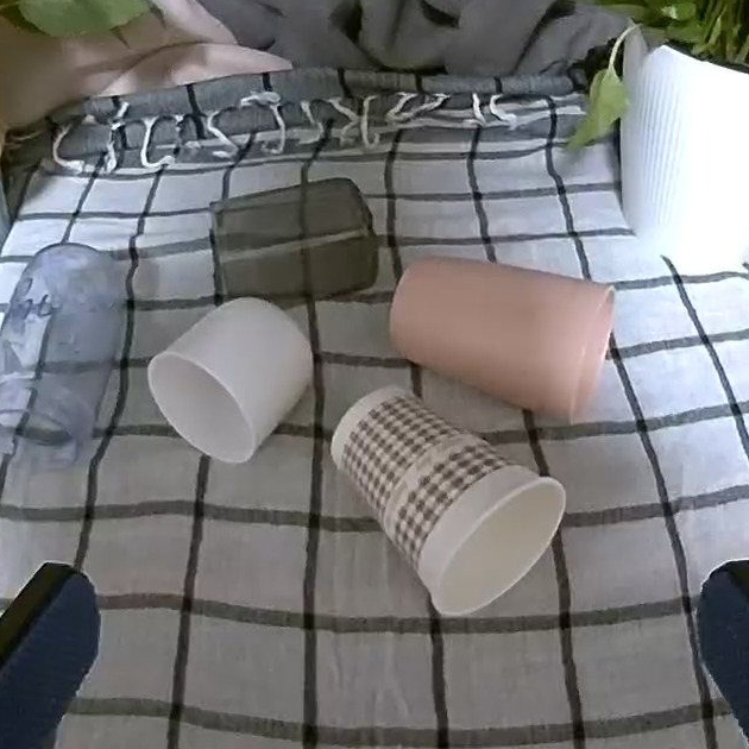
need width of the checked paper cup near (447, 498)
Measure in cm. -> approximately 5.9 cm
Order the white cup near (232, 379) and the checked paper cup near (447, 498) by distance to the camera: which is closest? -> the checked paper cup
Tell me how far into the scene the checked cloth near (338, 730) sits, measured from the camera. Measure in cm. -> approximately 27.8 cm
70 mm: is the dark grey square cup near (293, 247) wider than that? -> yes
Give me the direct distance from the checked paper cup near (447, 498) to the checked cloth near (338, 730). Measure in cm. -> approximately 11.0 cm
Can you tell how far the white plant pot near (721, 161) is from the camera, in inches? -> approximately 15.3 in
